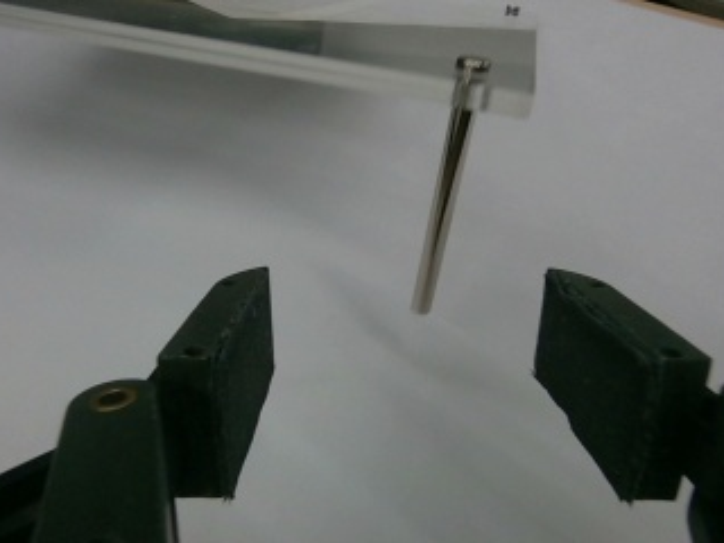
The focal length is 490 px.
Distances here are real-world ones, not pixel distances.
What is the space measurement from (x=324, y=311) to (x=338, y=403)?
0.04 meters

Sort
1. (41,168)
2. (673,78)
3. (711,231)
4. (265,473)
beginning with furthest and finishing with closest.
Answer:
(673,78) > (41,168) > (711,231) > (265,473)

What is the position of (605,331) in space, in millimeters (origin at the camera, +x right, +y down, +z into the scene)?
(39, 10, 78)

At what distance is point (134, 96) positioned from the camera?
0.26 meters

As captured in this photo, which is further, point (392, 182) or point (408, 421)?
point (392, 182)

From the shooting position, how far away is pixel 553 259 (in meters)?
0.19

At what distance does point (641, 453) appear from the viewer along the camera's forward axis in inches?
2.83

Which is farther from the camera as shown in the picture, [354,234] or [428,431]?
[354,234]

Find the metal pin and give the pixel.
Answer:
(446,202)

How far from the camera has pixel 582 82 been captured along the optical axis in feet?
0.85

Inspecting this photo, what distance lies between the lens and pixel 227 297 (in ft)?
0.28

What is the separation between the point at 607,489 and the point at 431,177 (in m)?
0.14

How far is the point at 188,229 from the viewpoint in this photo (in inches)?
7.88

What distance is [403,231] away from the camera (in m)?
0.20

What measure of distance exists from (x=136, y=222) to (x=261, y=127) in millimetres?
77

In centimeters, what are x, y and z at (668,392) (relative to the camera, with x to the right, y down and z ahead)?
(4.3, 1.7, 6.8)

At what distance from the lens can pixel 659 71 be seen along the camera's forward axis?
0.866 ft

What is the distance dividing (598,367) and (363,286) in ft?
0.35
